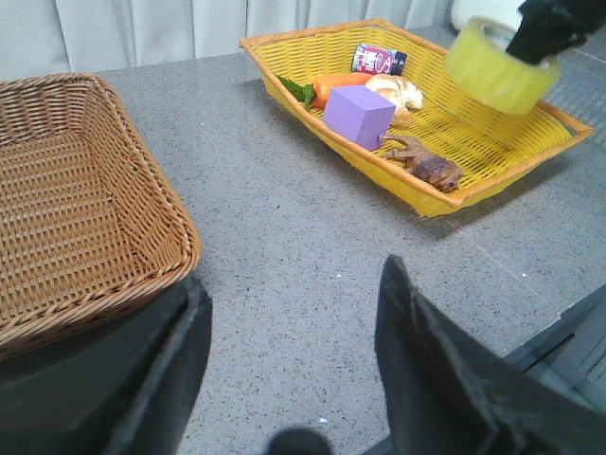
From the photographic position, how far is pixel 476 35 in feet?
1.59

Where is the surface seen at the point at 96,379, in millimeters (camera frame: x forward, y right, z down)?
(70, -31, 26)

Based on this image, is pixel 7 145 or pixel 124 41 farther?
pixel 124 41

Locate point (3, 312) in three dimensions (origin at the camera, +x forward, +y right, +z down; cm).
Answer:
(35.3, -22.6, 8.0)

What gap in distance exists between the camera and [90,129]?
0.52m

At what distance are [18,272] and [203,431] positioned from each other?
0.20m

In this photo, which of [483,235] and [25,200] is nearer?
[25,200]

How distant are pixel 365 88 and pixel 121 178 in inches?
12.14

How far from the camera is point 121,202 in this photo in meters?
0.44

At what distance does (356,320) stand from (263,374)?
0.298 feet

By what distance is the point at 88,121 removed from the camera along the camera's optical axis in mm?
525

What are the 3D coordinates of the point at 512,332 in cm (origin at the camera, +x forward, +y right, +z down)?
(39.7, 17.7, 10.7)

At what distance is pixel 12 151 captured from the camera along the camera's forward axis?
49.9cm

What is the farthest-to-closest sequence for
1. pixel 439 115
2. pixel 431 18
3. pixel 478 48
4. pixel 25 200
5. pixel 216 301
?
1. pixel 431 18
2. pixel 439 115
3. pixel 478 48
4. pixel 25 200
5. pixel 216 301

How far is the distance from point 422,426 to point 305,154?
500 mm

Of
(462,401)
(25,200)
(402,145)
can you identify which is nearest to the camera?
(462,401)

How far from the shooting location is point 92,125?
1.701 ft

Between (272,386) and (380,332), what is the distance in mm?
248

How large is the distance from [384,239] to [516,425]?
412 mm

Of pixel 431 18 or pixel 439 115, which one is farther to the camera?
pixel 431 18

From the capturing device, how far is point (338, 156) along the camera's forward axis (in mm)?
578

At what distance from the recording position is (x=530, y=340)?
395mm

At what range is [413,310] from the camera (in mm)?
96
